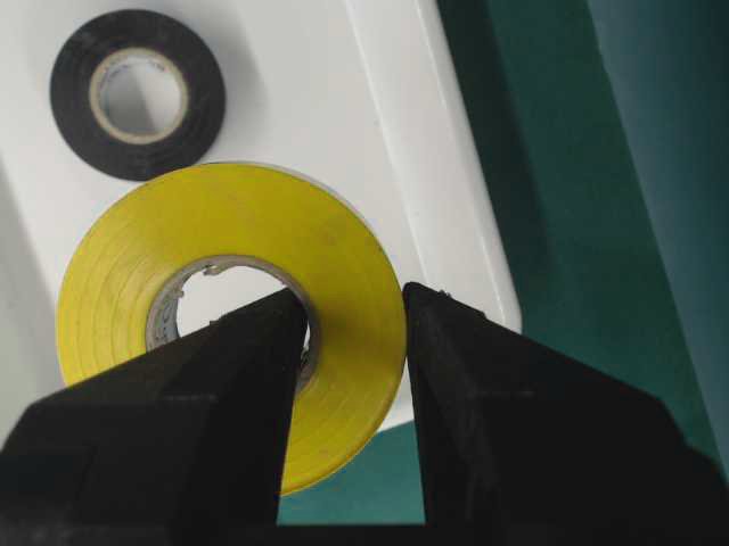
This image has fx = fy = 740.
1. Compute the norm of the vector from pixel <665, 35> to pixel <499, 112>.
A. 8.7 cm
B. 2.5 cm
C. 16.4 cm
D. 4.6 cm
A.
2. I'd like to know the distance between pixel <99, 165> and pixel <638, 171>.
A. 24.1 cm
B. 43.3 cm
A.
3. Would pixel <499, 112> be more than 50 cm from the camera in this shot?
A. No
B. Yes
A.
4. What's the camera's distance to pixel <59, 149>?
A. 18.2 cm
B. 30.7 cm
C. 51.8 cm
B.
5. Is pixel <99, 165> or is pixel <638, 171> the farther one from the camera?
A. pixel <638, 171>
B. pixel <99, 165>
A.
